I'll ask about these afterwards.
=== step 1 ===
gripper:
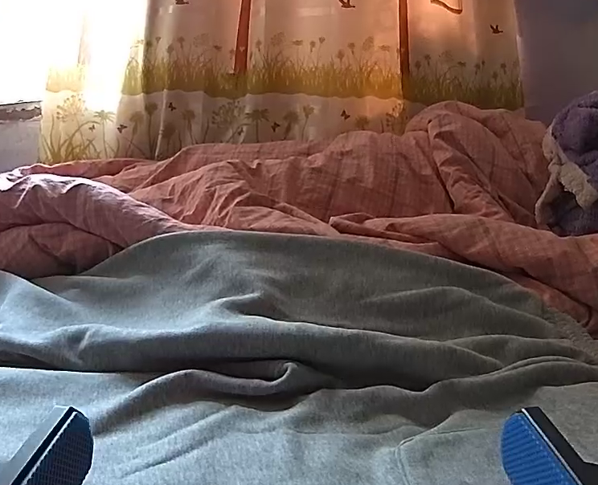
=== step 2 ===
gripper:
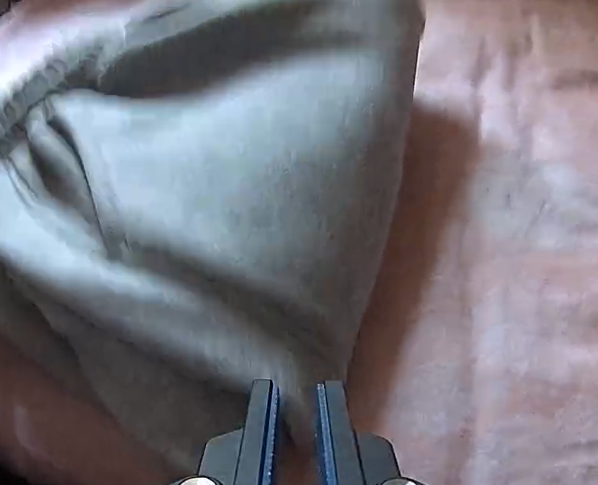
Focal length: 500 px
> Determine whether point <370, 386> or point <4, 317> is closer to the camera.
Point <370, 386>.
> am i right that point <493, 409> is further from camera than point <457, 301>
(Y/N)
N.
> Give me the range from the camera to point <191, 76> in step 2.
Roughly 24 centimetres.
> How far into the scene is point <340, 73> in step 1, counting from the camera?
Roughly 133 centimetres.
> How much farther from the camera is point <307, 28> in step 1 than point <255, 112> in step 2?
111 centimetres.
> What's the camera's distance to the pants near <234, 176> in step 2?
Roughly 19 centimetres.
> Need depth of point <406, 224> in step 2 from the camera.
Roughly 23 centimetres.
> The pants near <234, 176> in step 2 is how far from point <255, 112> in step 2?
Roughly 4 centimetres.
